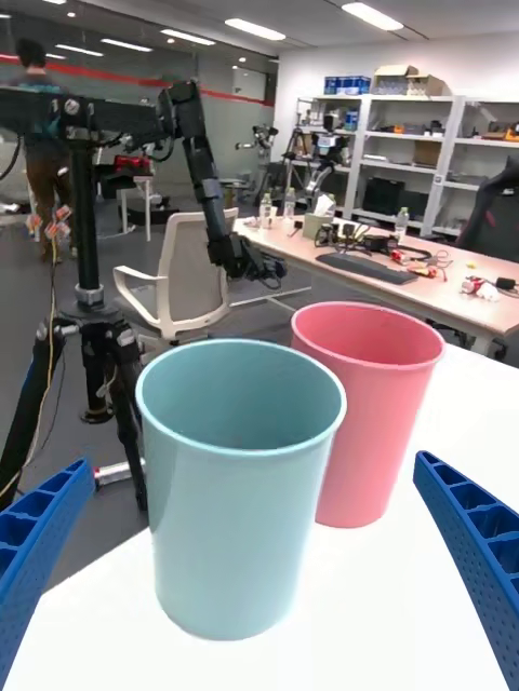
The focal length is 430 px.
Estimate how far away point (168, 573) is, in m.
0.352
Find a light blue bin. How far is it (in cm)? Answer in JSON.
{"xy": [237, 461], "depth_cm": 26.8}
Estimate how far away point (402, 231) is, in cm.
237.5
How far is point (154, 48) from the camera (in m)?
6.382
